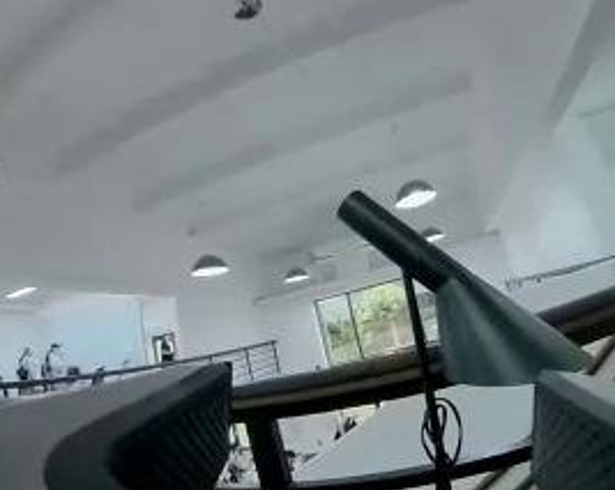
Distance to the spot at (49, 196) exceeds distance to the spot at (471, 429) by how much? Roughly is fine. 9 ft
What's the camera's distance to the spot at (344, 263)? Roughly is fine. 25 ft
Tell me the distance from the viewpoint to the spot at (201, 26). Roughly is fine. 9 ft
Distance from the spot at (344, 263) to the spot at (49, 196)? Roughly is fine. 18 ft
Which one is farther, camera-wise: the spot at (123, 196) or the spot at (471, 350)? the spot at (123, 196)
